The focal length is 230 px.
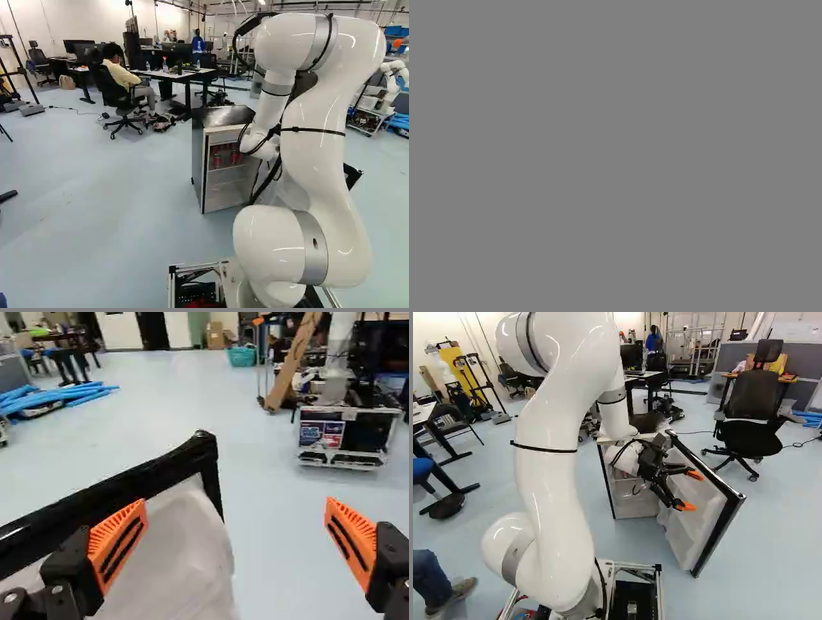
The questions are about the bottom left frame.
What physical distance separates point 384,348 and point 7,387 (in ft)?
14.385

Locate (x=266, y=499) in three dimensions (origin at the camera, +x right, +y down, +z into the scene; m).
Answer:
(0.367, 0.196, 1.310)

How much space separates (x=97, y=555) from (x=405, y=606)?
14.7cm

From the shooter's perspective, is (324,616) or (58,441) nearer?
(324,616)

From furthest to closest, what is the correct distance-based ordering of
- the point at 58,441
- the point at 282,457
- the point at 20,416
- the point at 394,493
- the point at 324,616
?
the point at 20,416
the point at 58,441
the point at 282,457
the point at 394,493
the point at 324,616

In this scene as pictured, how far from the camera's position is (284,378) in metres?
2.014

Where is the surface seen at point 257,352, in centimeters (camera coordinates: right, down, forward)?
(82.3, -173.6, 332.5)

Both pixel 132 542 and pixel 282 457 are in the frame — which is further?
pixel 282 457

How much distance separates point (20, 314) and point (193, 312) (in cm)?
436.1

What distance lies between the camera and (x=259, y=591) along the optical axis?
91.0 centimetres

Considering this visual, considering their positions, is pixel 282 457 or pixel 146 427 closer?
pixel 282 457

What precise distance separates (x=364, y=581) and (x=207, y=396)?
9.802ft

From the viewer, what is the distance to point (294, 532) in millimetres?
1091

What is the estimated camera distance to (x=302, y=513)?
1177 millimetres

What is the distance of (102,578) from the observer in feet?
0.449

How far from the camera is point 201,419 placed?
2385mm

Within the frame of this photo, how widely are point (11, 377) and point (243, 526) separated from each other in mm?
3702

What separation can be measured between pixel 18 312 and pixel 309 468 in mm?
7963

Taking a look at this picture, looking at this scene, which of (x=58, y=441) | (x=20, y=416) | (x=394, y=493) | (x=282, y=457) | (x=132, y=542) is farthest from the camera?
(x=20, y=416)

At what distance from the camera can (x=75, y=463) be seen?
1.987 meters

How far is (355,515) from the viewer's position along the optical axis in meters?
0.139

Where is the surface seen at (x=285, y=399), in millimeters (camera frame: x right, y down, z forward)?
(830, -683, 2200)

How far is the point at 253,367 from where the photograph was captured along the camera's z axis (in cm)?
393.3
